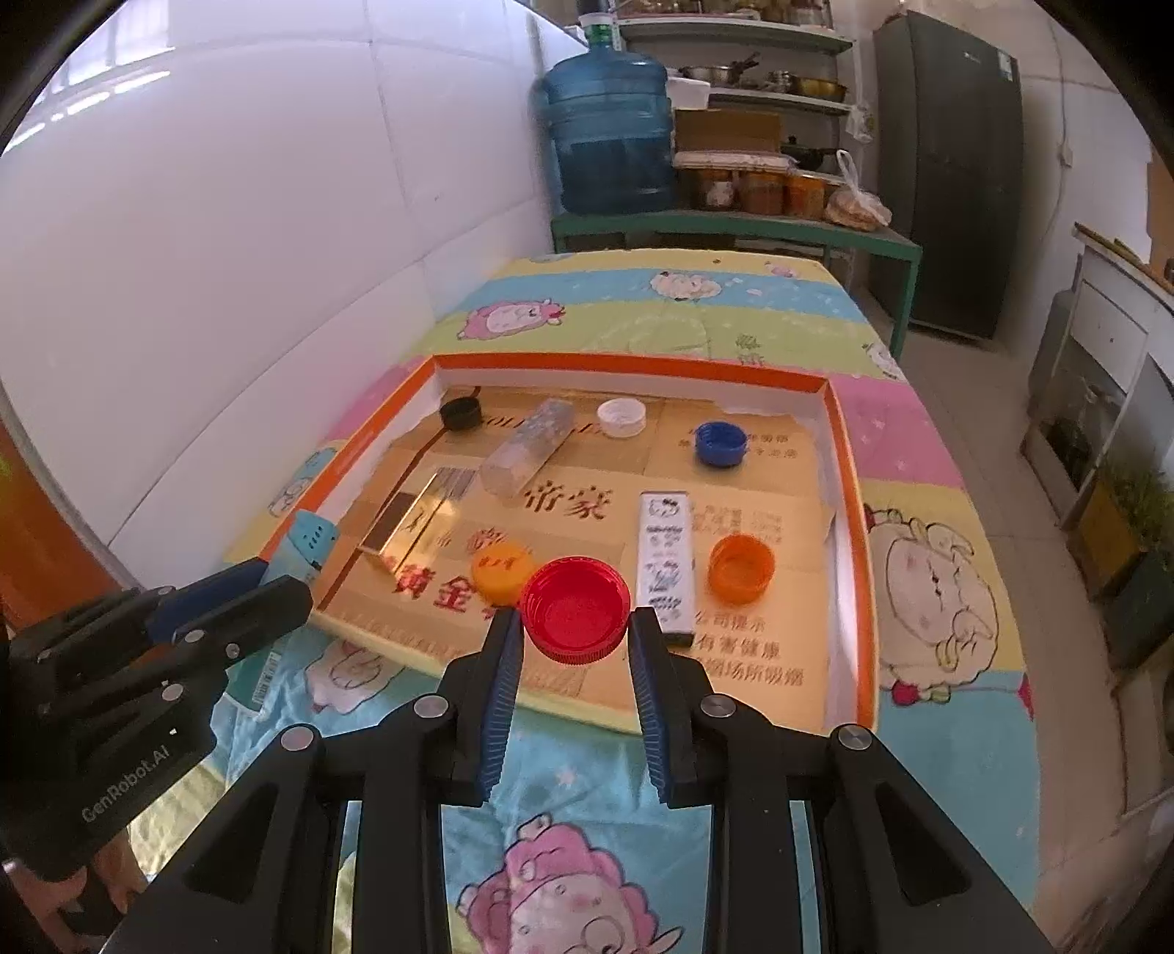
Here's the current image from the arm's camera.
Question: If the camera were focused on the red cap at (577, 604), would switching to the white cap at (621, 415) mean focusing nearer?
1: yes 2: no
Answer: 2

Question: If the camera may only move in a straight line, which of the red cap at (577, 604) or the white cap at (621, 415) is the longer trip to bump?
1: the white cap 2: the red cap
Answer: 1

